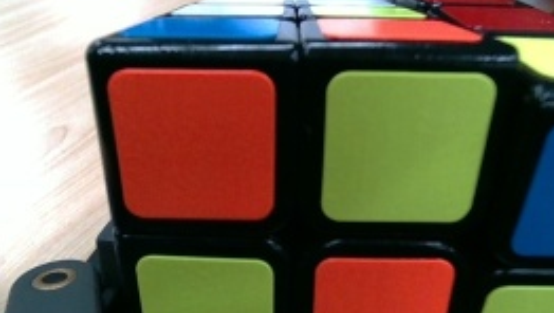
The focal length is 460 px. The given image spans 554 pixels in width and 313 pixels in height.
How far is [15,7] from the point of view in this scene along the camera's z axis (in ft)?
1.25

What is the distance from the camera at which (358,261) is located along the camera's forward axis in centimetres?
6.1

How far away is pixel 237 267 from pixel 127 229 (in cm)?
1.6

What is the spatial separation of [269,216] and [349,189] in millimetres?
11

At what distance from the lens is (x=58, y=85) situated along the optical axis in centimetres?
30.5

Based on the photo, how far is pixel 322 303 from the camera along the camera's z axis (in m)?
0.07

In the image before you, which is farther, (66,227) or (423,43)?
(66,227)

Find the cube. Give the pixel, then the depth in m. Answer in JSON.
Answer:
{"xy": [400, 193], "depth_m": 0.057}

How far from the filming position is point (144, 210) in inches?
2.37

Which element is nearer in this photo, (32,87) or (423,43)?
(423,43)

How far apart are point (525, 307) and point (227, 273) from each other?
42 mm

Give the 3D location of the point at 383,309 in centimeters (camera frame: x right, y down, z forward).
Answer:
(1.5, 2.2, 6.4)

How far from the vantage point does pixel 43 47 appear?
0.34m

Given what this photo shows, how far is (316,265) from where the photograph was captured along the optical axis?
6.2 cm

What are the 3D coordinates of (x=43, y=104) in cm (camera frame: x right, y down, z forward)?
(-14.4, -3.2, 28.9)

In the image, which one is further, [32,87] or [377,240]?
[32,87]

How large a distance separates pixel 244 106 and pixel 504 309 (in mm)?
45

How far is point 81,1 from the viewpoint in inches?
15.60
